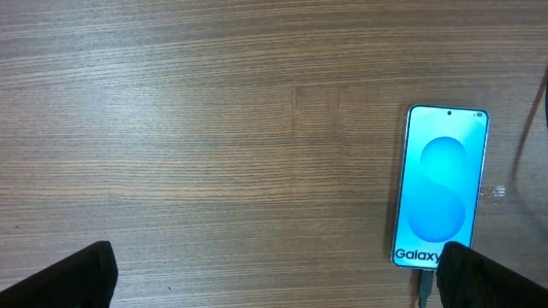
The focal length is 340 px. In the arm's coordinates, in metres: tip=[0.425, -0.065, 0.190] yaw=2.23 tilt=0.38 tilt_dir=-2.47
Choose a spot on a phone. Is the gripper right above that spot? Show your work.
Phone: at (446, 130)
Where the gripper would land: (280, 162)
Error right in the image ≈ 0.142 m
Error up in the image ≈ 0.031 m
Image right, in the arm's axes = (cos(yaw), sin(yaw)) = (cos(2.23), sin(2.23)) = (-0.612, 0.790)
Image up, in the arm's axes = (-sin(yaw), cos(yaw)) = (-0.790, -0.612)
Move = error right * image right + error up * image up = 0.142 * (-0.612, 0.790) + 0.031 * (-0.790, -0.612) = (-0.111, 0.093) m
New position = tip + move = (0.425, -0.065) + (-0.111, 0.093) = (0.314, 0.028) m
Distance to move = sqrt((-0.111)^2 + 0.093^2) = 0.145 m
Lined up (within 0.02 m)? 0.145 >= 0.02, so no
